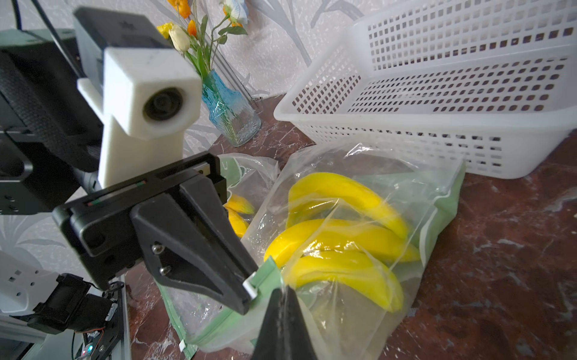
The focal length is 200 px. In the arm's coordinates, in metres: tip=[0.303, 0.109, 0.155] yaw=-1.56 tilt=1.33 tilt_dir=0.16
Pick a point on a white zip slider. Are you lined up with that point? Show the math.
White zip slider: pixel (249, 287)
Where the gripper would land if lowered vertically: (373, 354)
Gap right in the image: about -0.022 m
Gap up in the image: about 0.009 m
Image right, in the arm's axes = (cos(yaw), sin(yaw)) = (cos(-1.56), sin(-1.56)) = (0.011, -1.000)
Image up, in the arm's axes = (-sin(yaw), cos(yaw)) = (1.000, 0.011)
Move = gap right * image right + gap up * image up = -0.022 * (0.011, -1.000) + 0.009 * (1.000, 0.011) = (0.009, 0.022) m
Target = tip + move = (0.303, 0.109) + (0.009, 0.022) = (0.312, 0.131) m
Distance to move = sqrt(0.009^2 + 0.022^2) = 0.024 m
Lined up (within 0.02 m)? 0.024 >= 0.02, so no
